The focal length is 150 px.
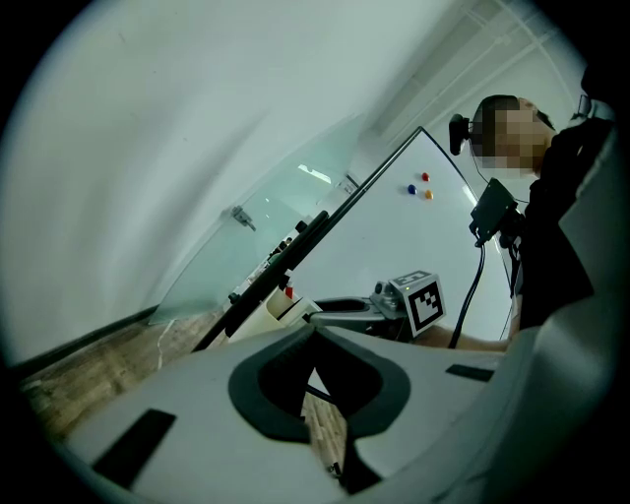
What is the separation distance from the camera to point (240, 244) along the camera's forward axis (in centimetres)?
109.1

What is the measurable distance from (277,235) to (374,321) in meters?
1.55

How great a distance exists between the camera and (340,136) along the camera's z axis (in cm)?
109.8

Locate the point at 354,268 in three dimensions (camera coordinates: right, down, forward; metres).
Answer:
(0.085, 0.036, 0.307)

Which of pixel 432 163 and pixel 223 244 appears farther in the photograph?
pixel 223 244

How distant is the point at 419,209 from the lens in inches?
13.83

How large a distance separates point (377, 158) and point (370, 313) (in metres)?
2.42

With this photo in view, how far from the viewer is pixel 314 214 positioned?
2023 millimetres

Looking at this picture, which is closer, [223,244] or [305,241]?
[305,241]

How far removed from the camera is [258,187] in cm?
81.9

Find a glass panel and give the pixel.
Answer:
(246, 246)

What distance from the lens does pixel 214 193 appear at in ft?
1.89

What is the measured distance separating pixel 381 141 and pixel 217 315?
11.005 feet

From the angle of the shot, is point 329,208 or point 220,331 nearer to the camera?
point 220,331

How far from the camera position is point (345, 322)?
0.569 ft

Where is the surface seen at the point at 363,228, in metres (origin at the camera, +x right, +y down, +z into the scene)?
(0.109, -0.050, 0.319)

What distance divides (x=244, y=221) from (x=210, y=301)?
3.208 ft

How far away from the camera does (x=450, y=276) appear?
13.71 inches
